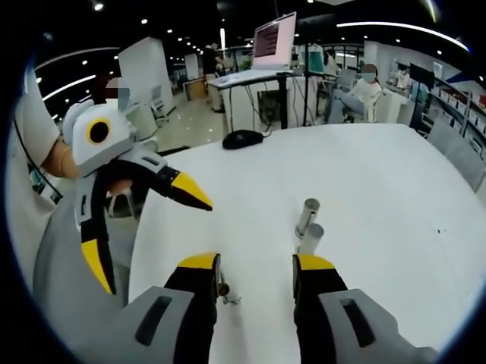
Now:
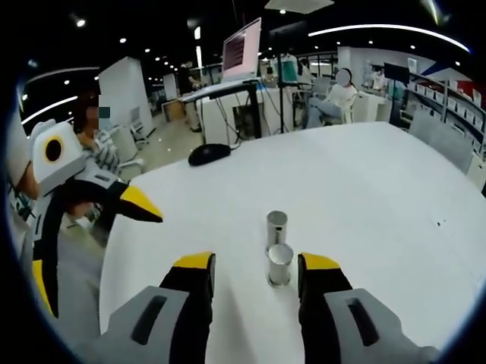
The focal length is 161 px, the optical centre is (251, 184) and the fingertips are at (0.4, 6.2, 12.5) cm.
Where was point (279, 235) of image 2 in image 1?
[311, 218]
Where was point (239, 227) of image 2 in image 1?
[273, 211]
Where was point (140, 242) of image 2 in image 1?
[175, 219]
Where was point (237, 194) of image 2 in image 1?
[270, 180]
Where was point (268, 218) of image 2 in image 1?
[305, 203]
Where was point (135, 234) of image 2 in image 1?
[167, 212]
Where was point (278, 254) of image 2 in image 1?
[313, 233]
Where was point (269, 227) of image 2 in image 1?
[304, 211]
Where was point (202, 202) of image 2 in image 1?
[238, 185]
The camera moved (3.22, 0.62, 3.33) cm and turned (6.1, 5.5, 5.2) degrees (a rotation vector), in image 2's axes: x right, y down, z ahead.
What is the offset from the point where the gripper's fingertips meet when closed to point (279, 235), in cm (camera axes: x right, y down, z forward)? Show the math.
Match in image 1: (311, 218)
Lens distortion: too large to triangulate
Estimated depth: about 14.7 cm
Right of the camera: about 2.7 cm
Down from the camera: about 4.9 cm
From the fingertips = (right, down, depth) - fingertips = (2.7, 4.9, 14.7) - (0.4, 6.2, 12.5) = (2.3, -1.3, 2.2) cm
If I closed now, would that point be between the fingertips? no
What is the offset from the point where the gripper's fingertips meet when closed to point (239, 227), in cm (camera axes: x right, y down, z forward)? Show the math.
Match in image 1: (273, 211)
Lens distortion: small
With the camera's turn undone = (273, 211) rotated by (-6.1, -5.5, -5.2) degrees = (261, 227)
Disparity in x = 261 - 239 = 22 px
Pixels from centre = 261 - 251 = 10 px
Depth = (focal length * move right - pixels from centre * move ahead) / disparity = (161 * 3.22 - 10 * 3.33) / 22 = (518.42 - 33.3) / 22 = 485.12 / 22 = 22.1 cm
Right of the camera: about -1.6 cm
Down from the camera: about 6.1 cm
From the fingertips = (right, down, depth) - fingertips = (-1.6, 6.1, 22.1) - (0.4, 6.2, 12.5) = (-2.0, -0.1, 9.6) cm
If I closed now, would that point be between the fingertips? no
